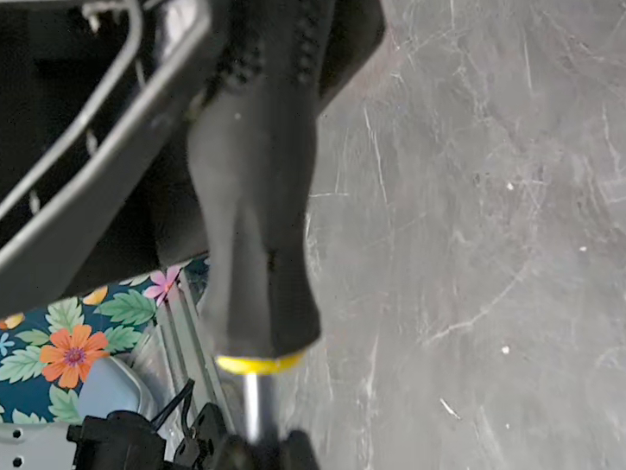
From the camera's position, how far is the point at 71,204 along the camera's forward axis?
0.092 metres

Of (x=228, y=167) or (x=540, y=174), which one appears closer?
(x=228, y=167)

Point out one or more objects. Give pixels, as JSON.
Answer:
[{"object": "thin metal shaft", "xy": [255, 409]}]

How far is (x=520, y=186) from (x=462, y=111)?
0.094 meters

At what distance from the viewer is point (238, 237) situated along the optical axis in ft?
0.263

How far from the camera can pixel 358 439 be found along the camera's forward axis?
1.472ft

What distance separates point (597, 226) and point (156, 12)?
1.132 feet

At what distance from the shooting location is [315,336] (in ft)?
0.281

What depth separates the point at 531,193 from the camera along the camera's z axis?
0.405m

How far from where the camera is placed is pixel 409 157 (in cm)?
51.1

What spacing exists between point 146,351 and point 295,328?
2.385 ft

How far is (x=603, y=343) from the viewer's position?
0.341m

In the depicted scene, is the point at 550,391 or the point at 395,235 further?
the point at 395,235

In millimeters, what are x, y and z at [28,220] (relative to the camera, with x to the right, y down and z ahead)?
(-49, -3, 98)

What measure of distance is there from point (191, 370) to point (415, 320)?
1.001 feet

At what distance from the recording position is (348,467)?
450mm

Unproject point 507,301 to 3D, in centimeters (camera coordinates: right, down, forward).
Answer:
(12.1, 3.5, 39.4)

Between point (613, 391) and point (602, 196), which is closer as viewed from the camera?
point (613, 391)
